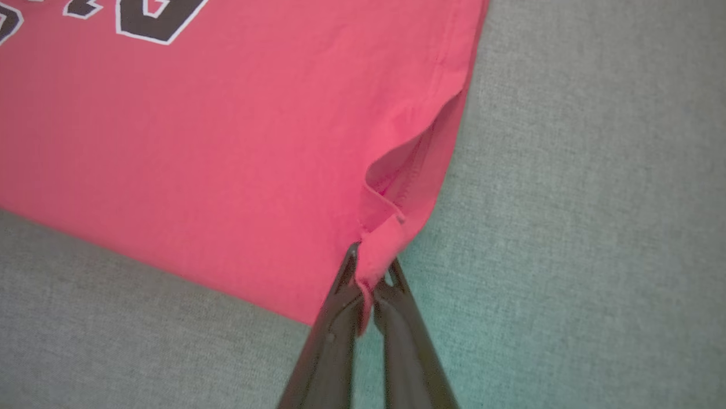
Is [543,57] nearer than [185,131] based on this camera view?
No

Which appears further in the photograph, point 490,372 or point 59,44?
point 59,44

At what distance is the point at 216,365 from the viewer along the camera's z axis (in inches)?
4.85

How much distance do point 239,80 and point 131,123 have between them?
0.175 ft

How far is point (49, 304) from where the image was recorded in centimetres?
13.1

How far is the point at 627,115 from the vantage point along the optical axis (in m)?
0.147

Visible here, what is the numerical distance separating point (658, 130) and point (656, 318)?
0.317 ft

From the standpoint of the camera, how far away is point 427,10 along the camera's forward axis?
0.491ft

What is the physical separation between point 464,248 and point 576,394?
80mm

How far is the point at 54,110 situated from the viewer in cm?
13.5

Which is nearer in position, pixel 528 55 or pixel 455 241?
pixel 455 241

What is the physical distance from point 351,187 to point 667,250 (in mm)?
155

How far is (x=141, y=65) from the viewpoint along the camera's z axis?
14.1cm

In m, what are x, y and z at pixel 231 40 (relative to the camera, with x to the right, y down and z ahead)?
(-0.065, -0.080, 0.145)

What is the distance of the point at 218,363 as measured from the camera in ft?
0.404

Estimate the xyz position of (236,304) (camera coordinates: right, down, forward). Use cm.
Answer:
(-5.8, 4.6, 12.7)

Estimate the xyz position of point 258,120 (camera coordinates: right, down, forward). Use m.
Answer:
(-0.048, -0.038, 0.134)

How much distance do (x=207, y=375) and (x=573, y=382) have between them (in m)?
0.164

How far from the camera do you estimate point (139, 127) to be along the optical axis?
13.3 centimetres

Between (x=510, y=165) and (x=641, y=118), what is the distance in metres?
0.080

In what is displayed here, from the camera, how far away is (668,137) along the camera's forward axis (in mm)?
144
